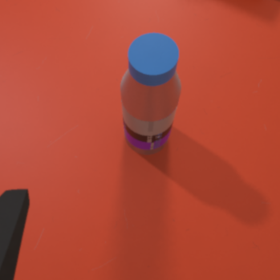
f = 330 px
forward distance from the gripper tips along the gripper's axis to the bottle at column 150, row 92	12.4 cm.
